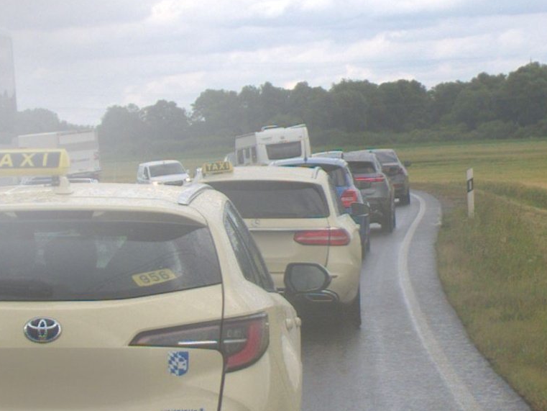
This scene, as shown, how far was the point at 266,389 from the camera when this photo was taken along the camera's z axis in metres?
8.38

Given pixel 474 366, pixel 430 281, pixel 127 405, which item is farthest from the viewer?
pixel 430 281

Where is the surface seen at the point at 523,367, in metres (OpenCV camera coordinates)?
(1.86, 1.19, 18.42)

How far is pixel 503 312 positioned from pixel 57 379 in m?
15.3

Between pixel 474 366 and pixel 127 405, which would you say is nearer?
pixel 127 405

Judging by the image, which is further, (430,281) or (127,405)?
(430,281)

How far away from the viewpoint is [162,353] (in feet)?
27.2

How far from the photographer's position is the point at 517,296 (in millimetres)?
25647

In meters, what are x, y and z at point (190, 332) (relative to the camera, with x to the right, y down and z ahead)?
(-0.28, 0.43, 8.32)

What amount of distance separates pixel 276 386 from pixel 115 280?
194 centimetres

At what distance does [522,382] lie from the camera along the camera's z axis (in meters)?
17.4

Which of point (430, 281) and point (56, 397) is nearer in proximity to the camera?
point (56, 397)

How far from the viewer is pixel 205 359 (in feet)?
27.3

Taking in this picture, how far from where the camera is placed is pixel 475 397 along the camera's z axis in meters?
16.0

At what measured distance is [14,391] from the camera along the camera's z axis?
8321mm

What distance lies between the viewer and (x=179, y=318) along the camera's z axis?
836 cm

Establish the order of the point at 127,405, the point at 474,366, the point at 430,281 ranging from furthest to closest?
the point at 430,281 → the point at 474,366 → the point at 127,405

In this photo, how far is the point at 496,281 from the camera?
94.0 ft

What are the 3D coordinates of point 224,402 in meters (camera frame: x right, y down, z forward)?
(-0.17, 0.66, 8.29)

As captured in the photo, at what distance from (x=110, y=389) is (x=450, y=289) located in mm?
19990

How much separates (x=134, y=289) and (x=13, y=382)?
1958 millimetres

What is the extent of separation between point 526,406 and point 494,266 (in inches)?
653

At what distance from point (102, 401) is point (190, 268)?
893mm
